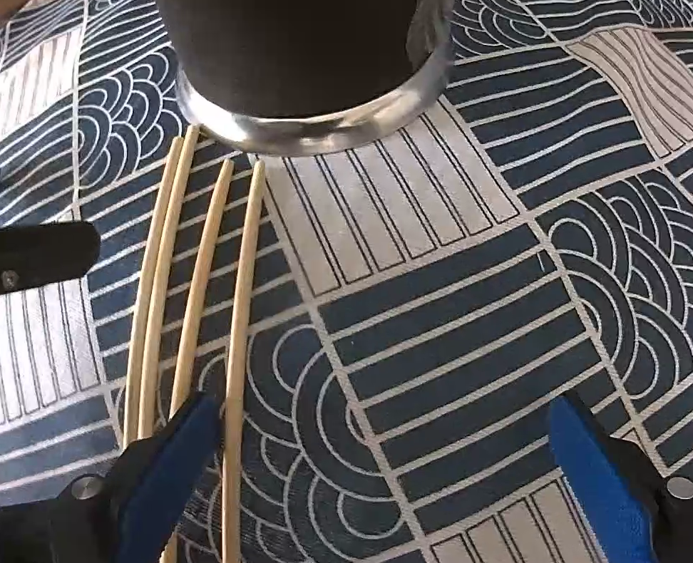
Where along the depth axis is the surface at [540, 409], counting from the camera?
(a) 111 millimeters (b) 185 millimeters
(a) 111 millimeters

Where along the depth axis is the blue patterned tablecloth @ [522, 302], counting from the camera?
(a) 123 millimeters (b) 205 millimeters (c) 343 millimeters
(a) 123 millimeters

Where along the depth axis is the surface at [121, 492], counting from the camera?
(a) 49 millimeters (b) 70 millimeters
(b) 70 millimeters

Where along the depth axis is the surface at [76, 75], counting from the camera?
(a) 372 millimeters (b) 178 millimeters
(b) 178 millimeters

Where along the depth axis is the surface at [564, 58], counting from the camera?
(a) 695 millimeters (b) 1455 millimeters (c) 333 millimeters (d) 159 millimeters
(d) 159 millimeters

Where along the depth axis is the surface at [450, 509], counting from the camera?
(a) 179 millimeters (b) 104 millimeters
(b) 104 millimeters

